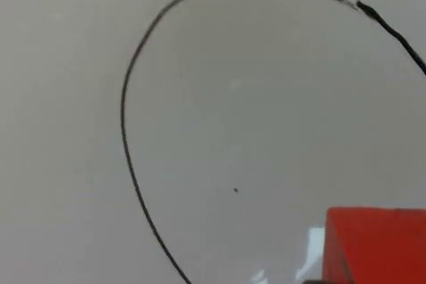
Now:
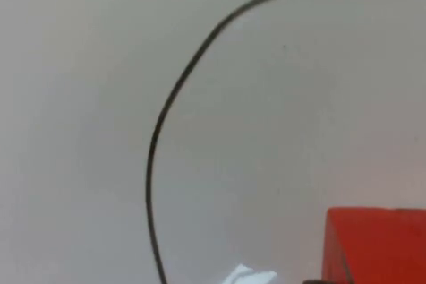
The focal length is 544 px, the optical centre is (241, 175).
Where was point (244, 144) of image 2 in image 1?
[184, 93]
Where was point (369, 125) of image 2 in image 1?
[259, 79]
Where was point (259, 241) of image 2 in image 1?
[196, 155]
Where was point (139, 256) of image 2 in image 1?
[120, 168]
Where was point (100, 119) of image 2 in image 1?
[95, 80]
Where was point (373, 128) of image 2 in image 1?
[262, 80]
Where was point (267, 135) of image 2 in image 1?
[198, 87]
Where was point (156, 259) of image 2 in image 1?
[131, 170]
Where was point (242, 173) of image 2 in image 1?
[184, 111]
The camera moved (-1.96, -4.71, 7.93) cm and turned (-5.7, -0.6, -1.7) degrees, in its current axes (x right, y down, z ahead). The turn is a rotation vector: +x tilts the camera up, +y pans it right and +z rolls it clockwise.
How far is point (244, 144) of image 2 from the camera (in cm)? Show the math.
Match in image 1: (184, 93)
Lens distortion: small
Without the rotation = (184, 93) rotated by (5.7, 0.6, 1.7) degrees = (192, 35)
Shift in y = 35 - 144 = -109 px
Pixels from centre = 35 - 175 = -140 px
Depth = (focal length * move down - pixels from centre * move ahead) / shift = (544 * (-4.71) - (-140) * 7.93) / (-109) = (-2562.24 - (-1110.2)) / (-109) = -1452.04 / (-109) = 13.3 cm
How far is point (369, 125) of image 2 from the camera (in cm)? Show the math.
Match in image 1: (259, 79)
Lens distortion: small
Without the rotation = (259, 79) rotated by (5.7, 0.6, 1.7) degrees = (269, 23)
Shift in y = 23 - 125 = -102 px
Pixels from centre = 23 - 175 = -152 px
Depth = (focal length * move down - pixels from centre * move ahead) / shift = (544 * (-4.71) - (-152) * 7.93) / (-102) = (-2562.24 - (-1205.36)) / (-102) = -1356.88 / (-102) = 13.3 cm
